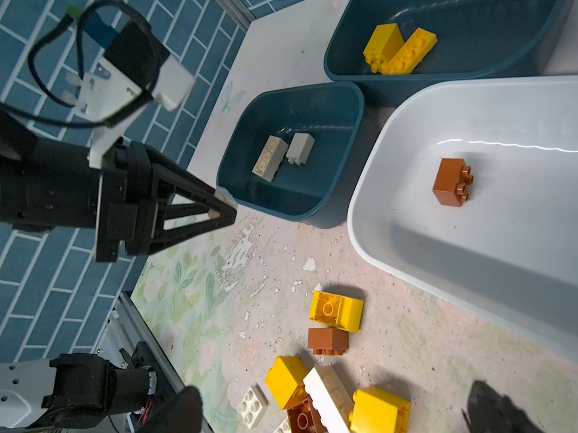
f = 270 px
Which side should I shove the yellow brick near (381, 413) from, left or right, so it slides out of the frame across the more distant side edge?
right

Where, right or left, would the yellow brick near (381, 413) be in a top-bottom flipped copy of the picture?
right

